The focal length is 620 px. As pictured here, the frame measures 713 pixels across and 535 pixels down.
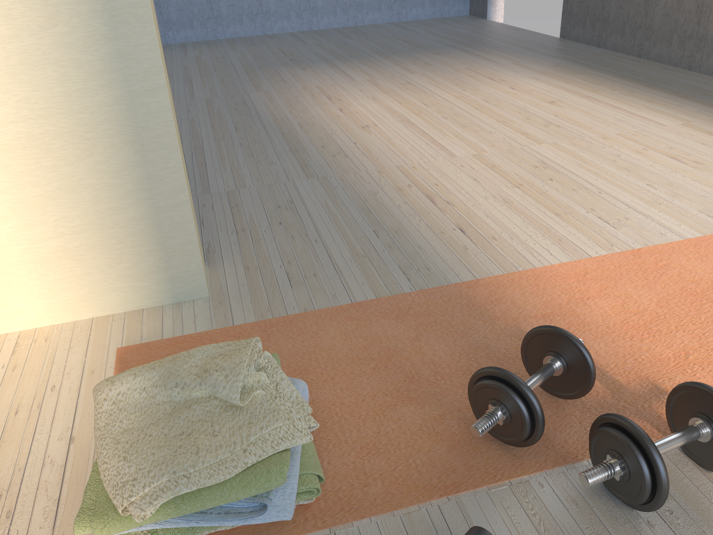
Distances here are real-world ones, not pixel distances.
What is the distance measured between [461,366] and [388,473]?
1.22 ft

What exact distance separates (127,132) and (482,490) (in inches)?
47.0

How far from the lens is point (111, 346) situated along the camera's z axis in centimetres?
165

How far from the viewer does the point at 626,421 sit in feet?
3.49

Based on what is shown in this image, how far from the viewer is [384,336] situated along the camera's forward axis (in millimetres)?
1615

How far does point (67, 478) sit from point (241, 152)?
206 centimetres

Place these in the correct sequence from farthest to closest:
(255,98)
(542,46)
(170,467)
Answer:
(542,46), (255,98), (170,467)

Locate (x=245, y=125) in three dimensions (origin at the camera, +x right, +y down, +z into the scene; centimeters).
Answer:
(-63, -80, 348)

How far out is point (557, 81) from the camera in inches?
157

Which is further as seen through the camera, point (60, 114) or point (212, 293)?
point (212, 293)

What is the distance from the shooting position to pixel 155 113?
1.57 m

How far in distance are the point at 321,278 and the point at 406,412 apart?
2.14 ft

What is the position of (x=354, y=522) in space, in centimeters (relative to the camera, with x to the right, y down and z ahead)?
(0, 46, 112)

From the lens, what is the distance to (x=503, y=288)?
1788 mm

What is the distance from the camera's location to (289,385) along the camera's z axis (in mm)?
1222

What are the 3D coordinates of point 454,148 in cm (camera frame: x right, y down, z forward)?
(46, -57, 293)

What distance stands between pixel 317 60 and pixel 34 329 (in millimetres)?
3838

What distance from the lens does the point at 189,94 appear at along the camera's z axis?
13.9 feet

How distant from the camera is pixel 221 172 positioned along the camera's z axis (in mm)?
2806

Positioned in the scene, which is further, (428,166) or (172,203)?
(428,166)

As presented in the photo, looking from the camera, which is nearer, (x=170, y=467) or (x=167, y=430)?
(x=170, y=467)

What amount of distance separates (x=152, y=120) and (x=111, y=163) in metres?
0.15

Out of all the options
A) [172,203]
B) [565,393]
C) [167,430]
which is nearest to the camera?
[167,430]
